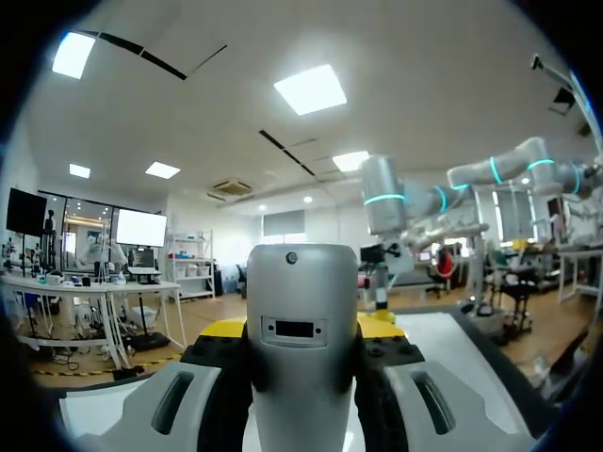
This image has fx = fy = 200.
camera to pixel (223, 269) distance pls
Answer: 5.27 metres
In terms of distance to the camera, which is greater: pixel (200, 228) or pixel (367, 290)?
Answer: Pixel (200, 228)
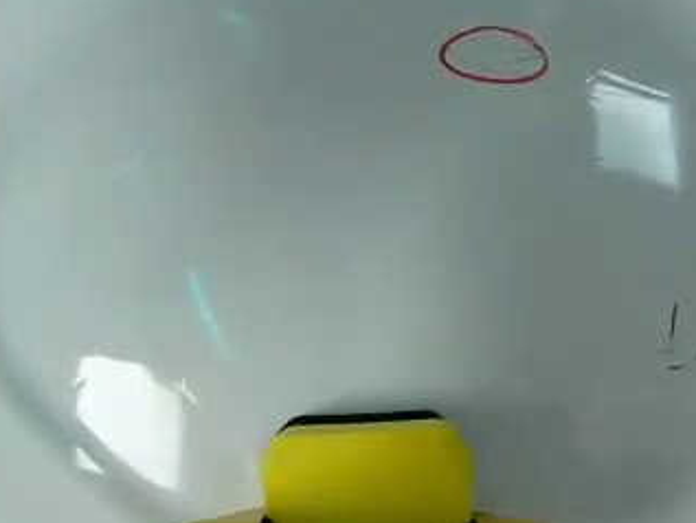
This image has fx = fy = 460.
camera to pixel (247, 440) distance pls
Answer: 0.12 metres
